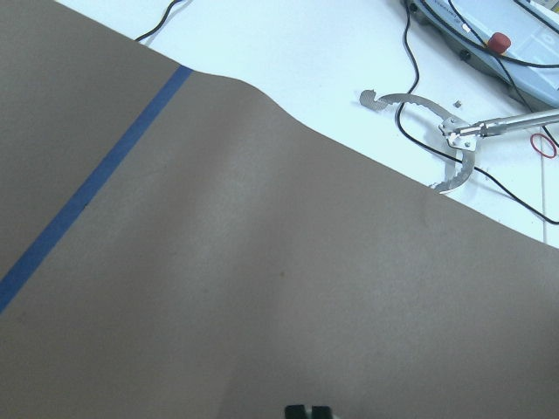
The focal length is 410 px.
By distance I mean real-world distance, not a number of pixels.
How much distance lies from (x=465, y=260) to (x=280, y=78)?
29.8 cm

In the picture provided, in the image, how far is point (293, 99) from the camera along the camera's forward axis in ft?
1.513

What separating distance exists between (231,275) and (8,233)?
0.115 metres

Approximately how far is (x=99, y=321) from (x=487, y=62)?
1.959 ft

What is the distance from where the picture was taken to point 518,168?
0.517 metres

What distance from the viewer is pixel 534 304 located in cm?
28.0

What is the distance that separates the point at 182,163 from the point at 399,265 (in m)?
0.153

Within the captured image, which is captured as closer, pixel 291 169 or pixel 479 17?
pixel 291 169

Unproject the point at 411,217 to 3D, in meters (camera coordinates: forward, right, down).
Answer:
(0.286, 0.093, 0.004)

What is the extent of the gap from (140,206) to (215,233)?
0.148 ft

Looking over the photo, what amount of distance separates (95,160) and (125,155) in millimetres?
17

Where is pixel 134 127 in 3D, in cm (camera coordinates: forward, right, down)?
(25.7, -9.1, -5.4)

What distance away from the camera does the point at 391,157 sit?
46.3 centimetres

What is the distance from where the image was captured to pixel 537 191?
0.505 meters

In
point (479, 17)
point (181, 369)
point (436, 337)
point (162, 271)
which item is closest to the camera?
point (181, 369)

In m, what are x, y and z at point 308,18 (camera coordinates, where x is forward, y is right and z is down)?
(0.546, 0.039, -0.260)

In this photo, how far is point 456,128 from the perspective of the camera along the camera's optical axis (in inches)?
18.84

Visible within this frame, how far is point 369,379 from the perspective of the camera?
0.726 ft

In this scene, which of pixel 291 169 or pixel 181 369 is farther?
pixel 291 169

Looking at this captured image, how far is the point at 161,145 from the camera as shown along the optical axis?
0.255 m

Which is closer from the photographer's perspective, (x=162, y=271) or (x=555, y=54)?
(x=162, y=271)

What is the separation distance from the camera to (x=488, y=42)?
0.570 metres

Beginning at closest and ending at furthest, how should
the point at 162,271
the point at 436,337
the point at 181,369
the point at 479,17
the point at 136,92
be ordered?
the point at 181,369 < the point at 162,271 < the point at 436,337 < the point at 136,92 < the point at 479,17
